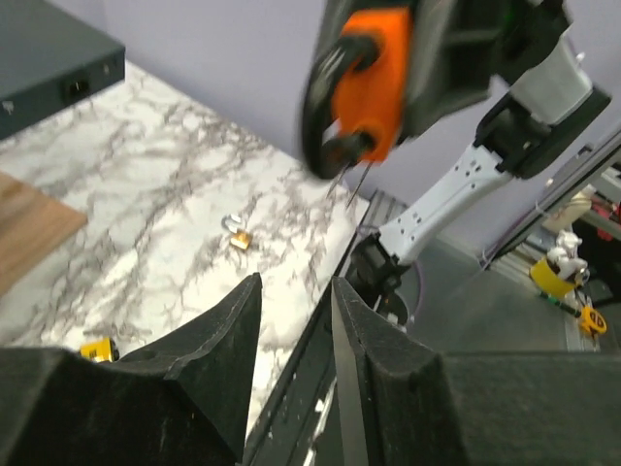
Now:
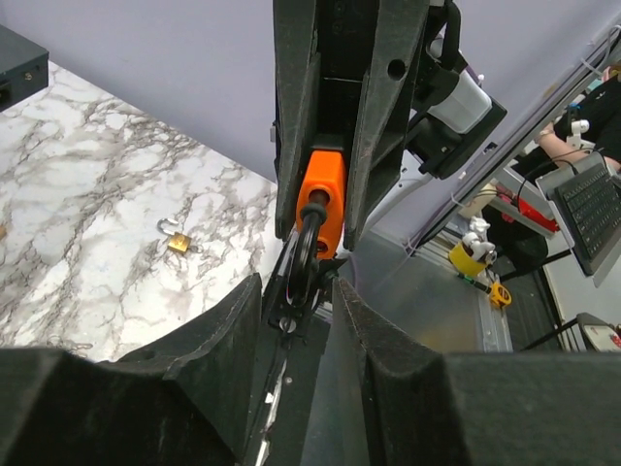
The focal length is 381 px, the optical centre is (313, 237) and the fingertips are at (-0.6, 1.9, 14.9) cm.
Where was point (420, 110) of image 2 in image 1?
[507, 81]
